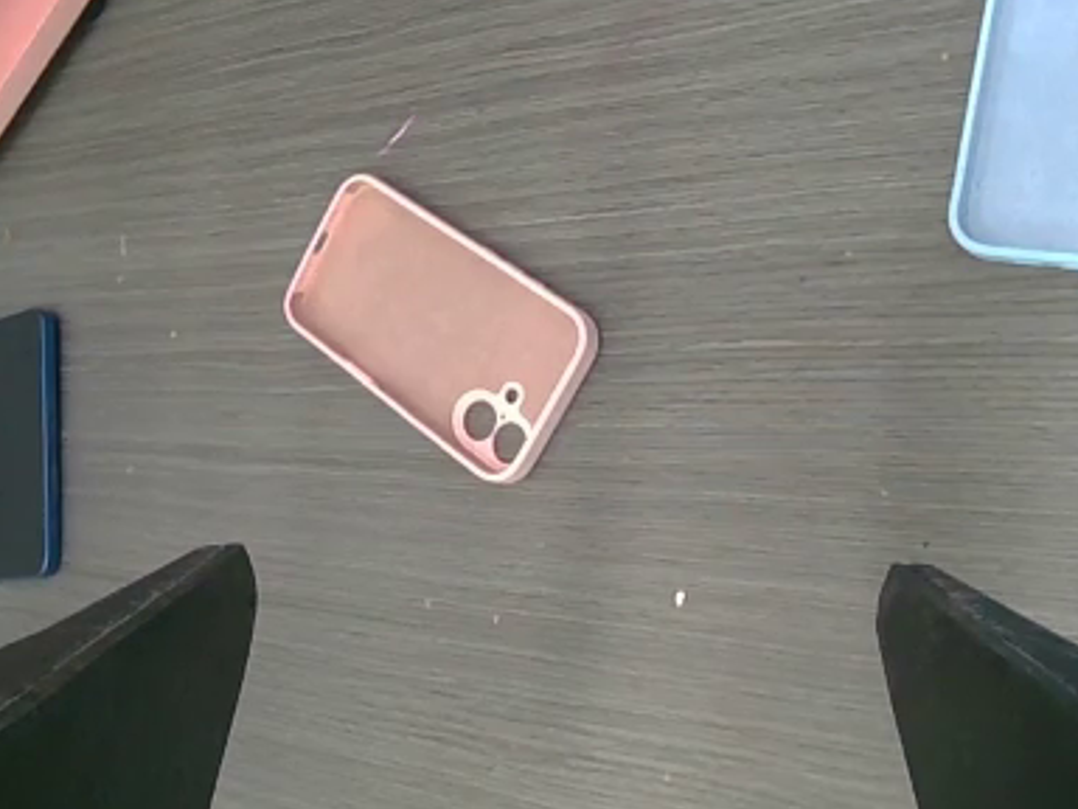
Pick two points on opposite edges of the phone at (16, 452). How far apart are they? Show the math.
True span ≈ 14.3 cm
Endpoints: (16, 316), (16, 577)
Apparent span = 577 − 316 = 261 px
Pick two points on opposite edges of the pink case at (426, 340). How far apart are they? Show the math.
True span ≈ 7.6 cm
Endpoints: (387, 400), (486, 250)
Apparent span = √((486 − 387)² + (400 − 250)²) = 180 px
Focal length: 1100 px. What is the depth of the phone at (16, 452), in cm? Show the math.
Depth = focal length × true span / apparent span = 1100 × 14.3 / 261 = 60.3 cm
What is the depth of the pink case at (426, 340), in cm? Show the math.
Depth = focal length × true span / apparent span = 1100 × 7.6 / 180 = 46.4 cm
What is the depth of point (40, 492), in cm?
57.9
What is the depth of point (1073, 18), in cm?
33.7
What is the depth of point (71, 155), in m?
0.601
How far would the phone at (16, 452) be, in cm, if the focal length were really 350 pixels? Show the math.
Depth = focal length × true span / apparent span = 350 × 14.3 / 261 = 19.2 cm
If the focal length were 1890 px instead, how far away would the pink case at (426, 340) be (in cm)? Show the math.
Depth = focal length × true span / apparent span = 1890 × 7.6 / 180 = 79.8 cm
